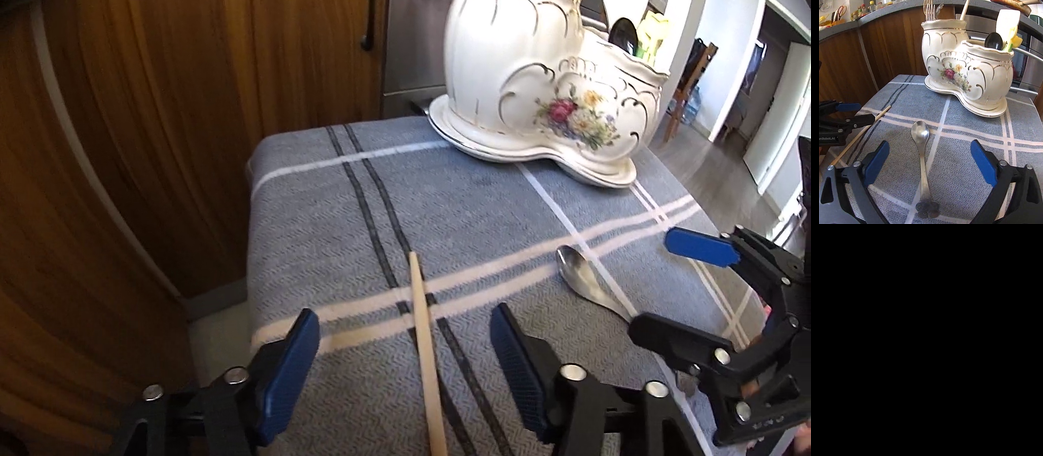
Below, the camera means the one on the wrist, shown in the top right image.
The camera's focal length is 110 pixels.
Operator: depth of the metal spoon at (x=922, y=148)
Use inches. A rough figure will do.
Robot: 6 in
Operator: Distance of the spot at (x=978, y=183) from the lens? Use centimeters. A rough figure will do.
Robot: 10 cm
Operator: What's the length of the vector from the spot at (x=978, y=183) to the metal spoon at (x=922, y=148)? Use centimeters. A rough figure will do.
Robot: 9 cm
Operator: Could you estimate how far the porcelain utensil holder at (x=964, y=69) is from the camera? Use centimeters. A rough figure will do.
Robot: 13 cm
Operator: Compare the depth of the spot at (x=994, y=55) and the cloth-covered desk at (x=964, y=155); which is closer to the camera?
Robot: The spot at (x=994, y=55)
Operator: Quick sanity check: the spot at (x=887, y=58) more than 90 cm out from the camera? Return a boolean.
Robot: False
